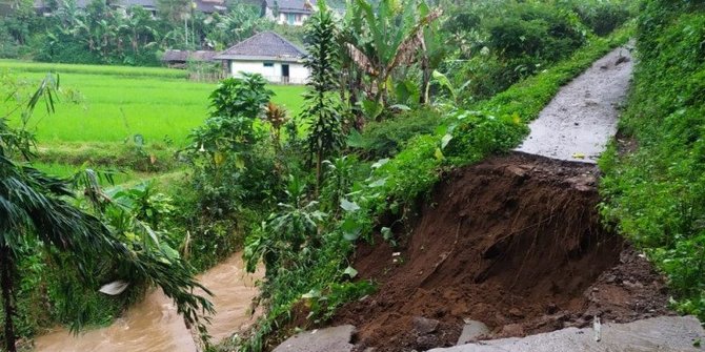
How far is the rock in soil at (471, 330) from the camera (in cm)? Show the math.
Edge pixels: (460, 332), (489, 332)
True size ≈ 15.9 cm
Size in pixels = 489 − 460 = 29 px
Focal length ≈ 560 px
Distance = focal length × true size ÷ size in pixels = 560 × 15.9 ÷ 29 = 307.0 cm
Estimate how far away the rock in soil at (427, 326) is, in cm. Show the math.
Edge pixels: (412, 321), (438, 326)
True size ≈ 15.4 cm
Size in pixels = √((438 − 412)² + (326 − 321)²) = 26 px
Distance = focal length × true size ÷ size in pixels = 560 × 15.4 ÷ 26 = 331.7 cm
